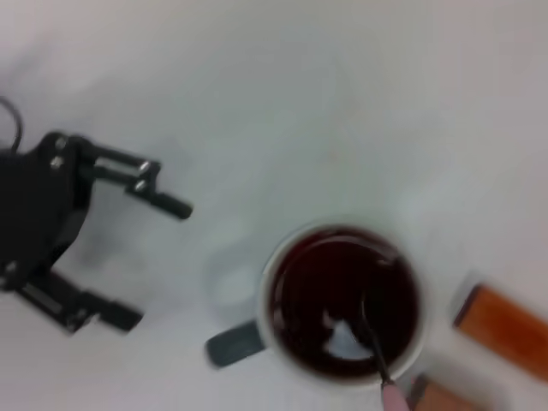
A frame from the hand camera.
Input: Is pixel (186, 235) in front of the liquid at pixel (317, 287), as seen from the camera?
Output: no
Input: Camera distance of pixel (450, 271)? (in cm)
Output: 31.9 centimetres
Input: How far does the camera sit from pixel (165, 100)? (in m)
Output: 0.355 metres
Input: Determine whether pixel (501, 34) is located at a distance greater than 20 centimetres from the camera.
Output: yes
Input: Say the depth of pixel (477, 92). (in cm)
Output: 33.7 centimetres
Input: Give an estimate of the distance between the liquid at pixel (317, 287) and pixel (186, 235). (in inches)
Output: 4.1 inches
